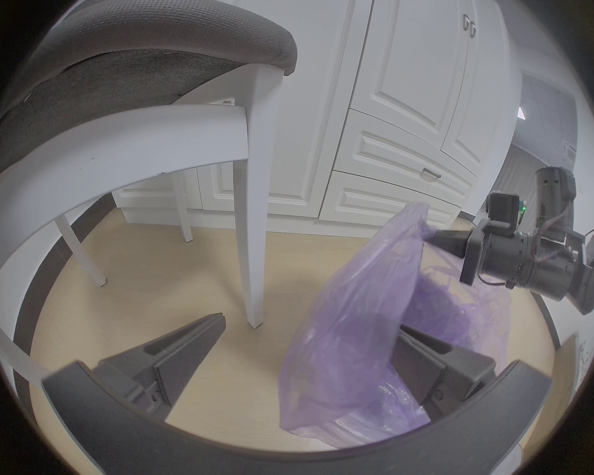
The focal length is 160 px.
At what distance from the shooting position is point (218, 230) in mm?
552

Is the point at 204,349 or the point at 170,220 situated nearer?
the point at 204,349

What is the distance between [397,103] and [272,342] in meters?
0.70

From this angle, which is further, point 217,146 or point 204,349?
point 217,146

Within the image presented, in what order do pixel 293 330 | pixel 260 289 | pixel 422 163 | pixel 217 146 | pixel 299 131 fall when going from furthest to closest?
pixel 422 163
pixel 299 131
pixel 293 330
pixel 260 289
pixel 217 146

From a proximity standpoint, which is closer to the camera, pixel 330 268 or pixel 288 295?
pixel 288 295

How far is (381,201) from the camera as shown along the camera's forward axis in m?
0.55

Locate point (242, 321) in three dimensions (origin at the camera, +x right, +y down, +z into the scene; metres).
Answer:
(-0.126, 0.193, 0.335)

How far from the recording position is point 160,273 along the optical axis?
0.37 meters

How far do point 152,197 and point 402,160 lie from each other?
85.7 centimetres

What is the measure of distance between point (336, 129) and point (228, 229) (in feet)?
1.59

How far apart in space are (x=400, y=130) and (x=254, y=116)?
0.51m

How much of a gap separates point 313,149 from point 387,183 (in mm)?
288

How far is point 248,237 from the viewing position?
0.522ft

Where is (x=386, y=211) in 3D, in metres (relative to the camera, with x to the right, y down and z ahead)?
(0.352, -0.106, 0.577)

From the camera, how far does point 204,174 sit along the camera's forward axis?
1.363 feet

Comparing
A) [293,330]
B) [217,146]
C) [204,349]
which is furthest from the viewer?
[293,330]

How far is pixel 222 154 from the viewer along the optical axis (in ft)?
0.31

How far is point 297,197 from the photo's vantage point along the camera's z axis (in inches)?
20.05

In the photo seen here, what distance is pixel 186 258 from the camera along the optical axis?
0.43 metres

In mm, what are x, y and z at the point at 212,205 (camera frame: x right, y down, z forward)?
(-277, -107, 485)

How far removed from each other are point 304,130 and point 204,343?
462 mm

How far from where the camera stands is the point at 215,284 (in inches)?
15.51
